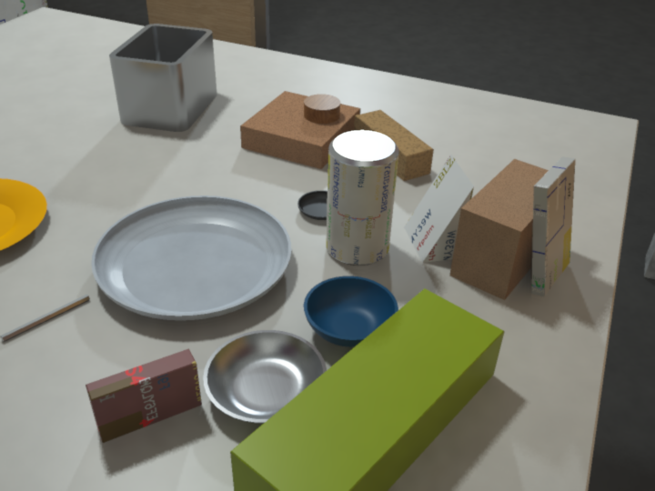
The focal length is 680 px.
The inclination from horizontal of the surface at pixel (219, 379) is 39°.
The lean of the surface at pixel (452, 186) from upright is 26°.
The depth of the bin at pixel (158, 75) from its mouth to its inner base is 85 millimeters.
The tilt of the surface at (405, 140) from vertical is 90°.
